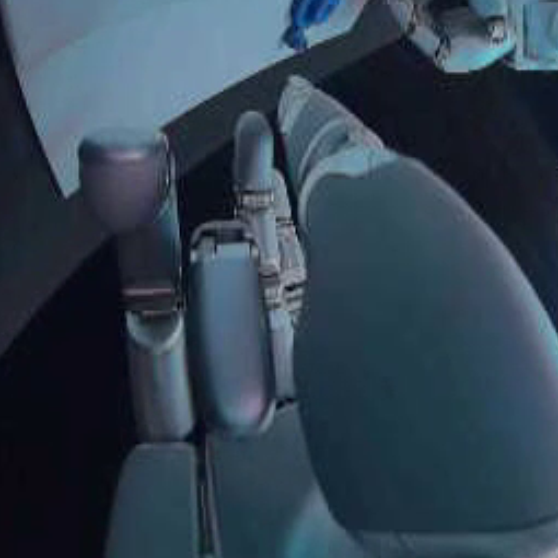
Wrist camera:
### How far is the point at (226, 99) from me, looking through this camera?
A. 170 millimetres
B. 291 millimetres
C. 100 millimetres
B

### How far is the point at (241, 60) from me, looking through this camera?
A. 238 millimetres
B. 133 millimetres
A

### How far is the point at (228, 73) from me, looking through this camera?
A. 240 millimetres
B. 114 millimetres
A

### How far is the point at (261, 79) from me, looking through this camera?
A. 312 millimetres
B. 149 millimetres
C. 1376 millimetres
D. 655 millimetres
A

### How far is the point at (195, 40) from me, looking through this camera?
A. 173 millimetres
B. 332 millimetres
A

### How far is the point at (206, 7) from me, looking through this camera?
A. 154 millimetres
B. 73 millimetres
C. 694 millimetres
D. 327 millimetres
A

